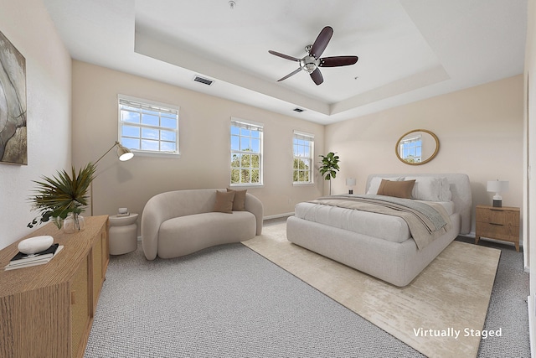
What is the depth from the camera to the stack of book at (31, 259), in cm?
105.5
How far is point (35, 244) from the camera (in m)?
1.106
